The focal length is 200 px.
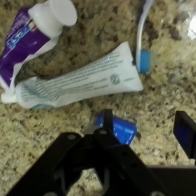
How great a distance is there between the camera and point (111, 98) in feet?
0.79

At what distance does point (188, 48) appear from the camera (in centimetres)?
19.6

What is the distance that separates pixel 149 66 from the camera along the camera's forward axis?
0.690 feet

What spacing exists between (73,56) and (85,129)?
0.10 meters

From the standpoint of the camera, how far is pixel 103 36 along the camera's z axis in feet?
0.69

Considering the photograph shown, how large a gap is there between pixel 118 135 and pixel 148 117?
0.140ft

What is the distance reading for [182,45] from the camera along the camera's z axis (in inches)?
7.70

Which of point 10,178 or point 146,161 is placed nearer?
point 146,161

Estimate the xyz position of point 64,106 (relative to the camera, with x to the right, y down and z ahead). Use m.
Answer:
(-0.044, 0.011, 0.262)

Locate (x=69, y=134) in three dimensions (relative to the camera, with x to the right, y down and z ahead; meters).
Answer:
(-0.016, 0.021, 0.118)

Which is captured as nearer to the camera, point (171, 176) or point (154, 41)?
point (171, 176)

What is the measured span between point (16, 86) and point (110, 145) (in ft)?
0.54

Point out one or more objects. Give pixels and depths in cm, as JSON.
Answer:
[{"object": "toothbrush", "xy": [140, 35], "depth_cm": 19.8}, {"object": "white tube", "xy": [82, 78], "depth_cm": 21.9}]

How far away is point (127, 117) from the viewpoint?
0.25 m

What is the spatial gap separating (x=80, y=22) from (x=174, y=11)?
0.308 feet

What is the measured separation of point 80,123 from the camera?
0.878 feet

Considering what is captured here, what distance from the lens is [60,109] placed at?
0.870 feet

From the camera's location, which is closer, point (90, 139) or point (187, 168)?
point (187, 168)
